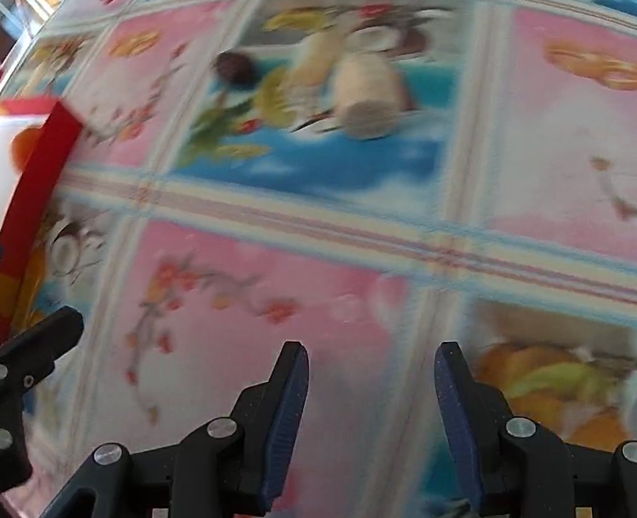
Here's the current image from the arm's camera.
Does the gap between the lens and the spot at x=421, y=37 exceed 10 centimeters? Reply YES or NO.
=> YES.
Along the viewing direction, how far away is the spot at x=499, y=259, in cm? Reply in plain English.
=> The camera is separated from the spot at x=499, y=259 by 12.8 centimeters.
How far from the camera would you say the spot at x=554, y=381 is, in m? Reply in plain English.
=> Looking through the camera, the spot at x=554, y=381 is about 0.111 meters away.
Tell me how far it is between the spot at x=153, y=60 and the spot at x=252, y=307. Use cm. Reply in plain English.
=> The distance of the spot at x=153, y=60 from the spot at x=252, y=307 is about 18.1 centimeters.
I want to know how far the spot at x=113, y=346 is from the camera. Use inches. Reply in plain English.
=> The spot at x=113, y=346 lies at roughly 6.4 inches from the camera.
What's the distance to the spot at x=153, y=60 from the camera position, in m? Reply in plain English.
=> Along the camera's viewing axis, the spot at x=153, y=60 is 0.219 meters out.
